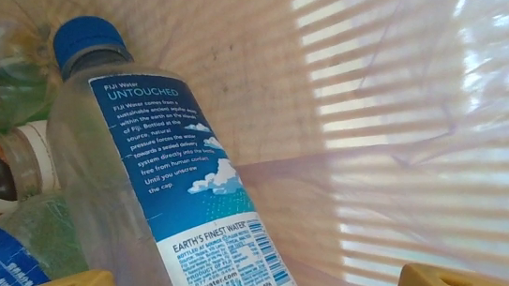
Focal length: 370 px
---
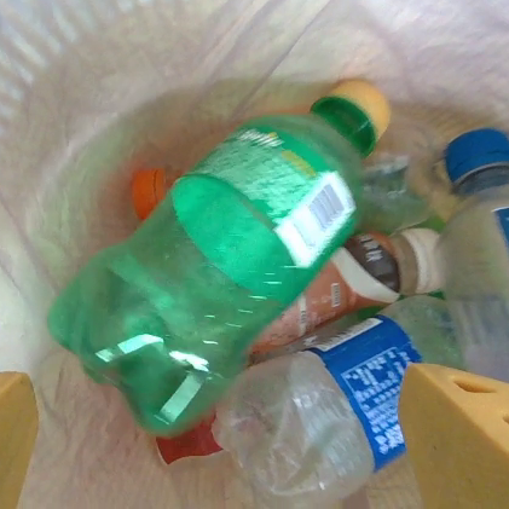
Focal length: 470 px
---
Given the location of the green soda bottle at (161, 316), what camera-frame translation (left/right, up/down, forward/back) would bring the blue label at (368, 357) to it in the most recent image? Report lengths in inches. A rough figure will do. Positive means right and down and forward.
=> [-3, -1, -2]
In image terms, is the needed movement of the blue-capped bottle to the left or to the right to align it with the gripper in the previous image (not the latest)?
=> right
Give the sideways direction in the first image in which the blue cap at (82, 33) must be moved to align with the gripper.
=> right
